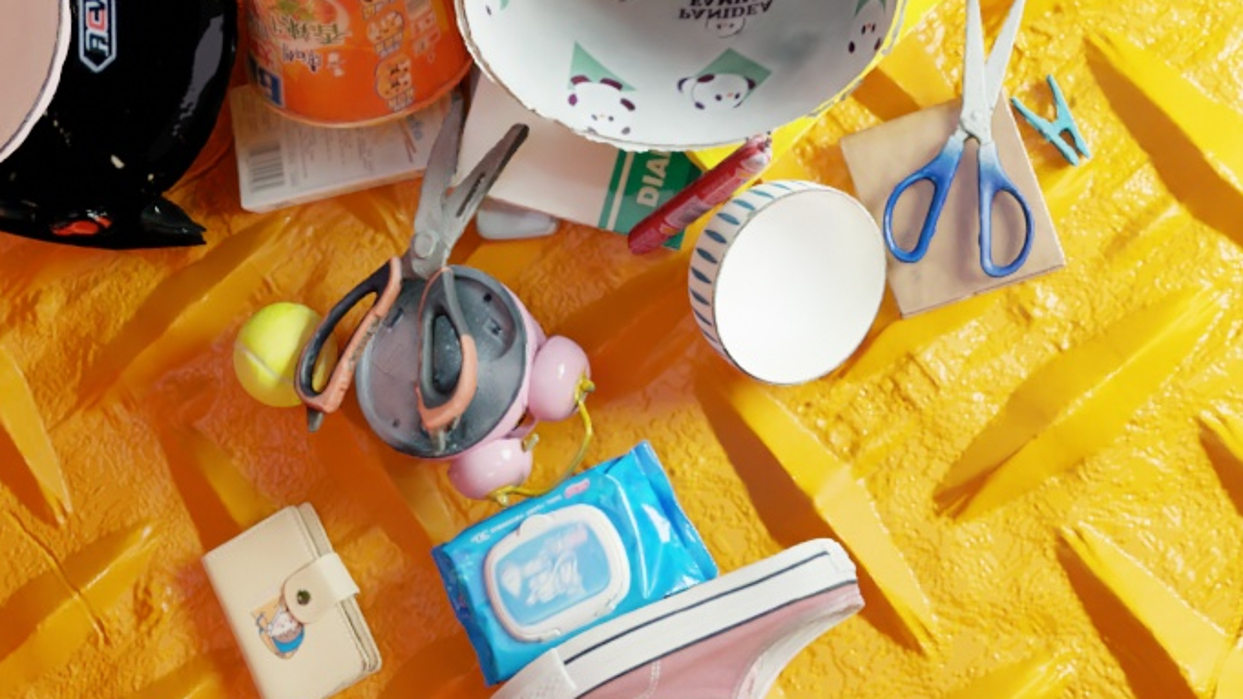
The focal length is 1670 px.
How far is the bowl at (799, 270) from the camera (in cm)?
96.6
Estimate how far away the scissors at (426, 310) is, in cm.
100.5
